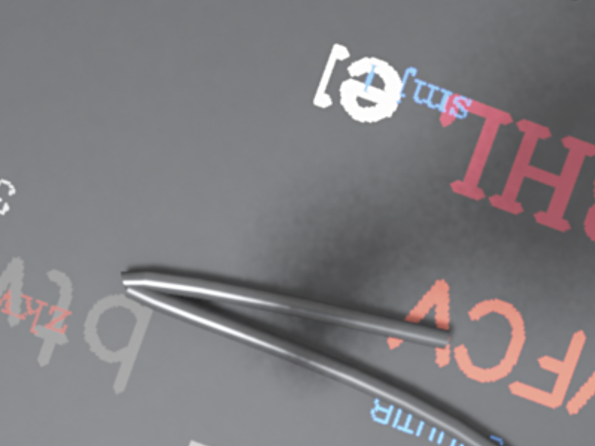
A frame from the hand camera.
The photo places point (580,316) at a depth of 21.3 centimeters.
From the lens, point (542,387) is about 21.4 centimeters away.
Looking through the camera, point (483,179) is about 21.7 centimeters away.
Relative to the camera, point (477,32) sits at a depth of 21.8 centimeters.
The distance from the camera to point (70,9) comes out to 22.7 centimeters.
